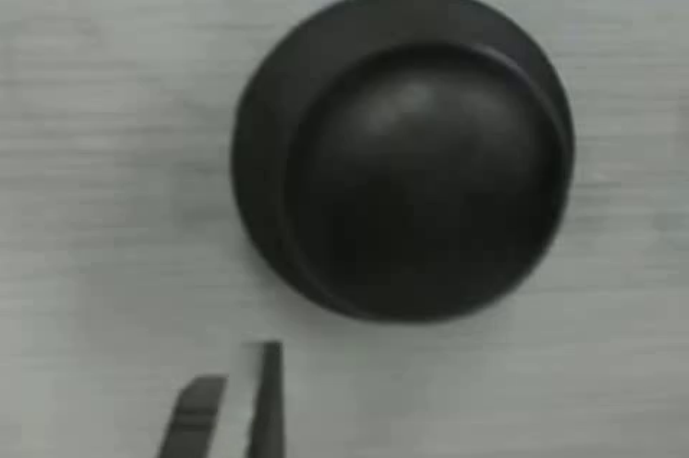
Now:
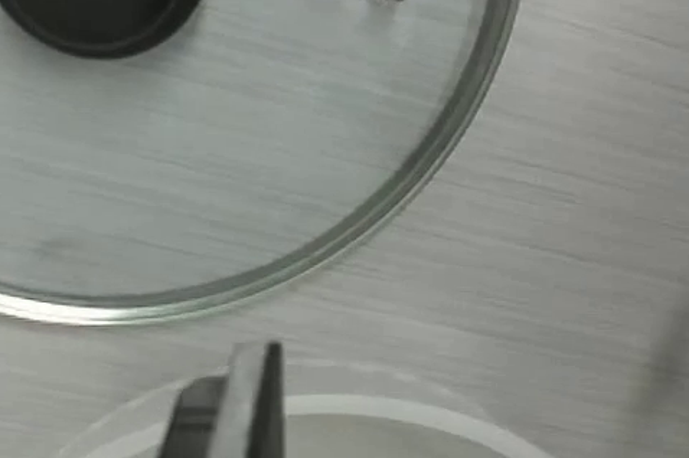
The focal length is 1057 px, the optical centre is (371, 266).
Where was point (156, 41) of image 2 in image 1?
[530, 263]
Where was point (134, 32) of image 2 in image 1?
[506, 276]
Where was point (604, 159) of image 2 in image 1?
out of view
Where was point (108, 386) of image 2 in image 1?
out of view
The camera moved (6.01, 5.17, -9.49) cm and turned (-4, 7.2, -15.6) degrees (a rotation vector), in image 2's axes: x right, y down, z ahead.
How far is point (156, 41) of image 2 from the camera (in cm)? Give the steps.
In image 1: (530, 263)
Lens distortion: small
With the camera's turn undone = (530, 263) rotated by (4, -7.2, 15.6) degrees = (403, 215)
Parallax in x = 403 - 156 = 247 px
Pixels from centre = 403 - 371 = 32 px
Depth = (focal length × move right - pixels from centre × move ahead) / parallax = (1057 × 6.01 - 32 × (-9.49)) / 247 = (6352.57 - (-303.68)) / 247 = 6656.25 / 247 = 26.9 cm
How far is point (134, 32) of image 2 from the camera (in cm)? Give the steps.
In image 1: (506, 276)
Lens distortion: small
With the camera's turn undone = (506, 276) rotated by (4, -7.2, 15.6) degrees = (376, 221)
Parallax in x = 376 - 134 = 242 px
Pixels from centre = 376 - 371 = 5 px
Depth = (focal length × move right - pixels from centre × move ahead) / parallax = (1057 × 6.01 - 5 × (-9.49)) / 242 = (6352.57 - (-47.45)) / 242 = 6400.02 / 242 = 26.4 cm
